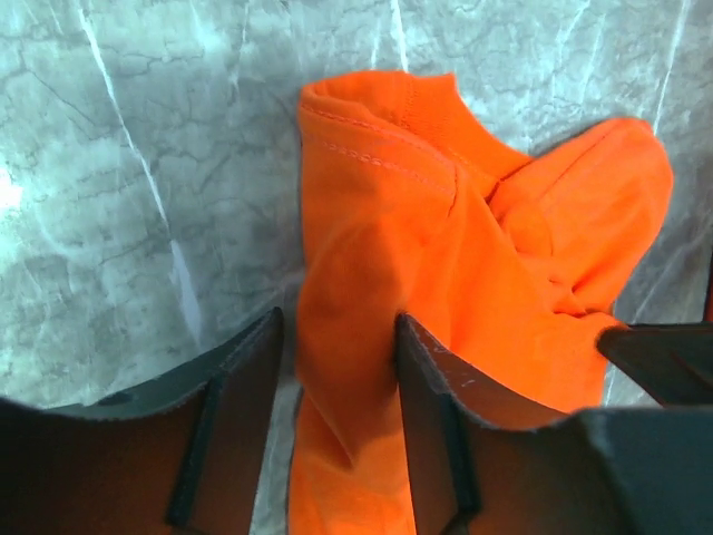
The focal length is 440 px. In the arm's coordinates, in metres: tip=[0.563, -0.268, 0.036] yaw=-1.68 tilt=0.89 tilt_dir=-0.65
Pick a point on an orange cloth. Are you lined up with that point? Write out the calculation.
Orange cloth: pixel (508, 251)
Going straight down, the gripper lands at: (337, 322)
Error right in the picture: about 0.072 m
Error up in the picture: about 0.022 m
Picture right, in the arm's axes = (cos(yaw), sin(yaw)) = (cos(-1.68), sin(-1.68)) = (-0.109, -0.994)
Picture up, in the arm's axes = (-sin(yaw), cos(yaw)) = (0.994, -0.109)
Move = error right * picture right + error up * picture up = 0.072 * (-0.109, -0.994) + 0.022 * (0.994, -0.109) = (0.014, -0.074) m
Target = tip + move = (0.563, -0.268) + (0.014, -0.074) = (0.577, -0.342) m
Distance to move = sqrt(0.014^2 + (-0.074)^2) = 0.075 m
Lined up (within 0.02 m)? 0.075 >= 0.02, so no
